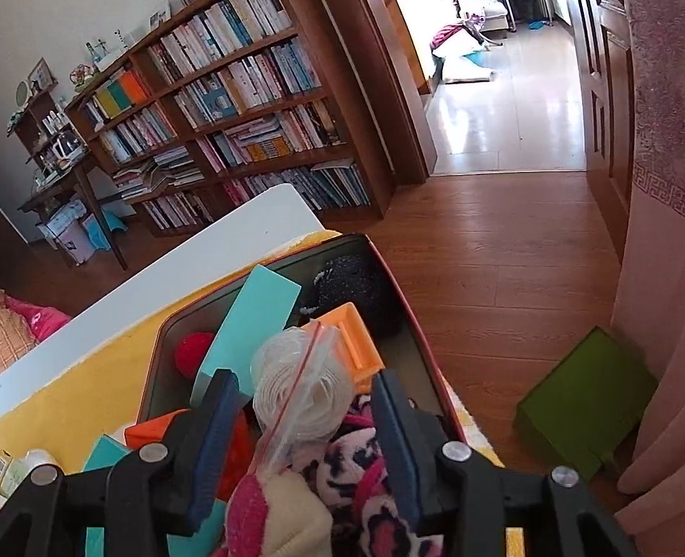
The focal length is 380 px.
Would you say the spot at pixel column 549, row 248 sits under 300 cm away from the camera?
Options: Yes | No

Yes

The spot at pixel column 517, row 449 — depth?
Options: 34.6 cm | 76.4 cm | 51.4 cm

76.4 cm

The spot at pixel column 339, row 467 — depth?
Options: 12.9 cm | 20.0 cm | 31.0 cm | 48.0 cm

12.9 cm

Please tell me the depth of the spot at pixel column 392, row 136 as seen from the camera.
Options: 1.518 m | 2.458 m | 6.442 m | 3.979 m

1.518 m

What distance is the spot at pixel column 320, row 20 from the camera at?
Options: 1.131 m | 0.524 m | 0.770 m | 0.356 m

1.131 m

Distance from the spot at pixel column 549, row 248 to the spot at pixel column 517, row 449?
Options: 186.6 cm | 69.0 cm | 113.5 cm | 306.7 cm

69.0 cm

